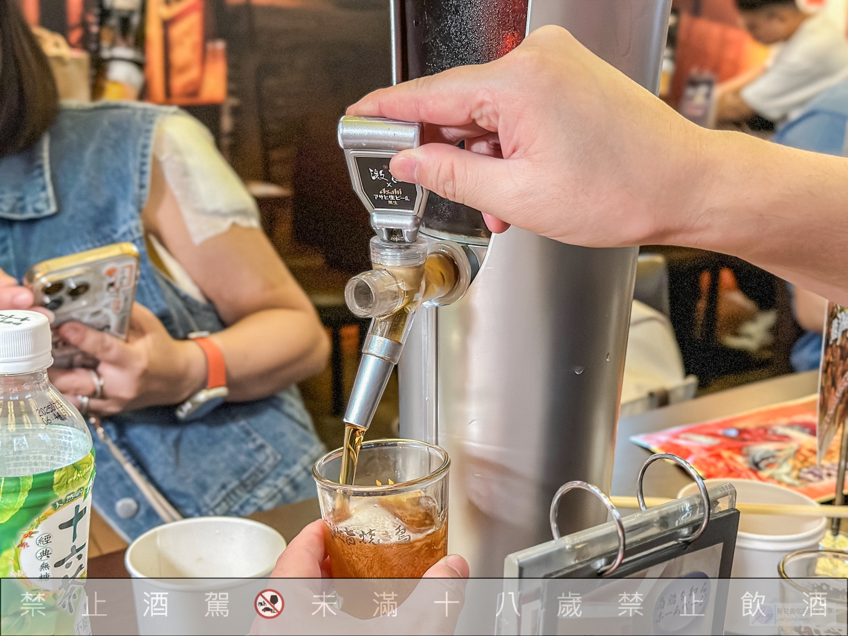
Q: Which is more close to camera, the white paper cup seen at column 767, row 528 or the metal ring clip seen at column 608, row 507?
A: the metal ring clip
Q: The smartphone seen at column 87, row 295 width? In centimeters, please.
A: 8.4 cm
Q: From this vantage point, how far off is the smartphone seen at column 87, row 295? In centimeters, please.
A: 91.8 cm
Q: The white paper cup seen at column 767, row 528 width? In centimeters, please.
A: 7.5 cm
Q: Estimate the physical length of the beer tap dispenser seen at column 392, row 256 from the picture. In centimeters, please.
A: 13.8 cm
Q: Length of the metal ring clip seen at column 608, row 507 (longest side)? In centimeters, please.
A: 4.0 cm
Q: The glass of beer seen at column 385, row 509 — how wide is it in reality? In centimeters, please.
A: 6.9 cm
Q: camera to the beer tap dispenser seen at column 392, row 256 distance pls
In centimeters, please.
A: 53.0 cm
